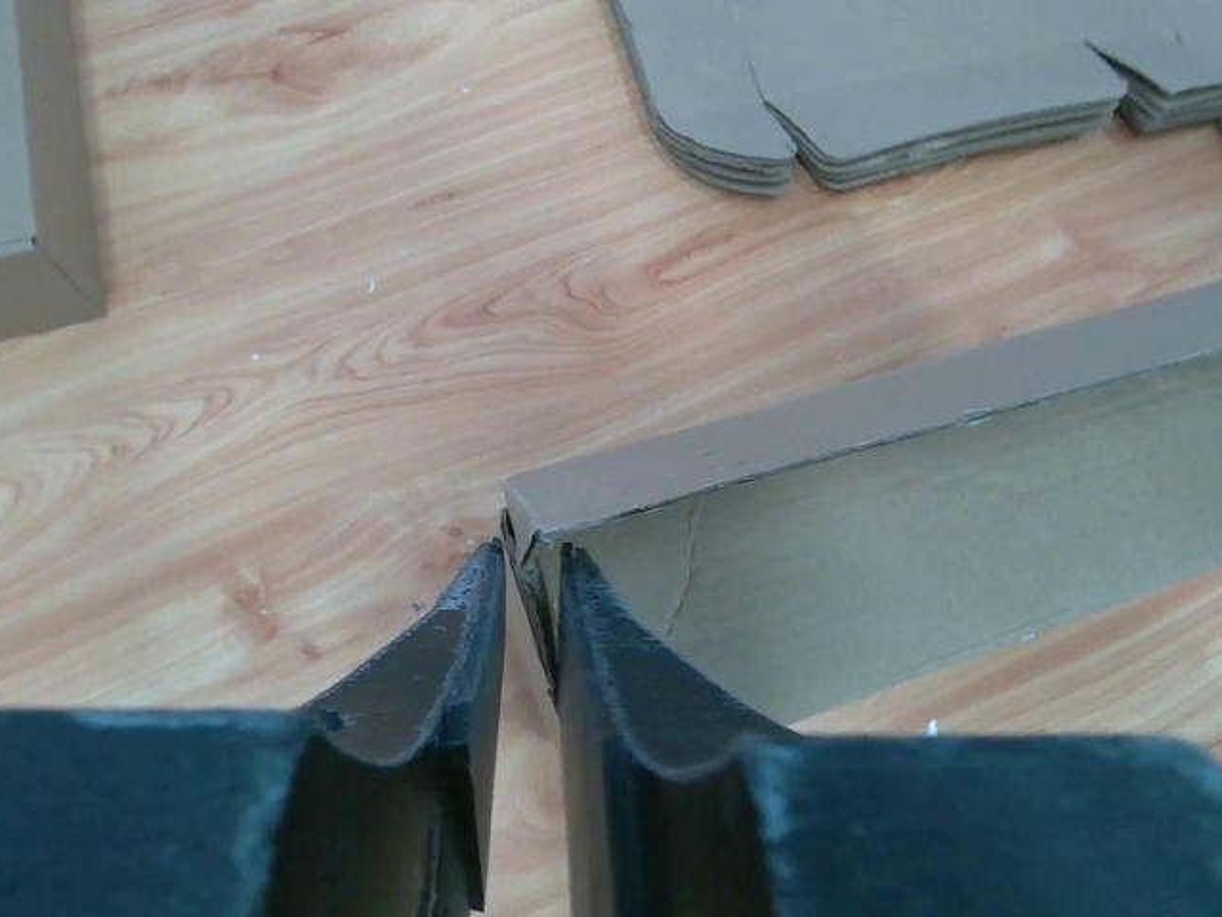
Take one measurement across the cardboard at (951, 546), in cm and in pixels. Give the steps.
Real size ≈ 6.1 cm
Edges: (903, 370), (980, 650)
Size in pixels = √((980 − 903)² + (650 − 370)²) = 290 px
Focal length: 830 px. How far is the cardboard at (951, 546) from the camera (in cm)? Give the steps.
Depth = focal length × real size ÷ size in pixels = 830 × 6.1 ÷ 290 = 17.5 cm
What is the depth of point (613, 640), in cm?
9.8
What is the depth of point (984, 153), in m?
0.43
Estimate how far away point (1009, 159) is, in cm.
43.1
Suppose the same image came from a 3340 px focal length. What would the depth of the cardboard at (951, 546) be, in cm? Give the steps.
Depth = focal length × real size ÷ size in pixels = 3340 × 6.1 ÷ 290 = 70.3 cm
